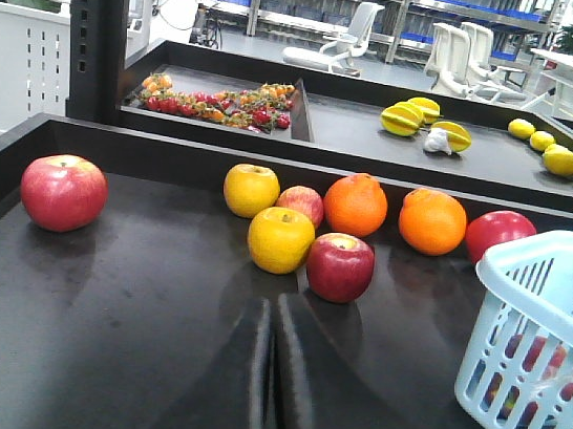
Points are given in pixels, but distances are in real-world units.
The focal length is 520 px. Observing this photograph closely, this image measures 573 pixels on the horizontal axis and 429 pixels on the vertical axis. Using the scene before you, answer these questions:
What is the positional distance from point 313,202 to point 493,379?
1.128ft

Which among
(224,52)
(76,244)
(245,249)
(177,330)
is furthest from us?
(224,52)

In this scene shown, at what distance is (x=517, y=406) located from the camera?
1.471 feet

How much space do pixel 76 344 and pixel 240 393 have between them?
440 millimetres

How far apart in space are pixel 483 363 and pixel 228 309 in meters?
0.26

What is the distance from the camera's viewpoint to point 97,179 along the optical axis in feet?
2.02

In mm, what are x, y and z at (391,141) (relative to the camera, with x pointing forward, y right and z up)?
(1280, 258, 181)

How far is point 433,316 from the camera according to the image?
644mm

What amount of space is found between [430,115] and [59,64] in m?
1.06

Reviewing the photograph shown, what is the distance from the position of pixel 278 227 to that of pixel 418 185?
1.046ft

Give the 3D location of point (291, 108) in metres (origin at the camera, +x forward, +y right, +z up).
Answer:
(1.352, 0.011, 0.279)

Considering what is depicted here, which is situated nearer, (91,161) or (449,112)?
(91,161)

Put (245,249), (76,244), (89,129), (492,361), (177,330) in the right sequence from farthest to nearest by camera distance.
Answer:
(89,129) > (245,249) > (76,244) > (177,330) > (492,361)

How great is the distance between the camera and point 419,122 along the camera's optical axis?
4.356 ft

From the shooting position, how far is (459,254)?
0.81 metres

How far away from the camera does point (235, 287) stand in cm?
60.4

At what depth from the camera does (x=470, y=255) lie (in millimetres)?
763

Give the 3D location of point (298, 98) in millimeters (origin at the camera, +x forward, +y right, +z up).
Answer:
(1344, 30, 304)

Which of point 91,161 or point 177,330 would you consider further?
point 91,161

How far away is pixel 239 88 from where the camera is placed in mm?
1430

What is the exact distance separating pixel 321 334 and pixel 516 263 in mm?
446

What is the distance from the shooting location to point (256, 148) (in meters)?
0.90

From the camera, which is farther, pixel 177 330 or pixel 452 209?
pixel 452 209
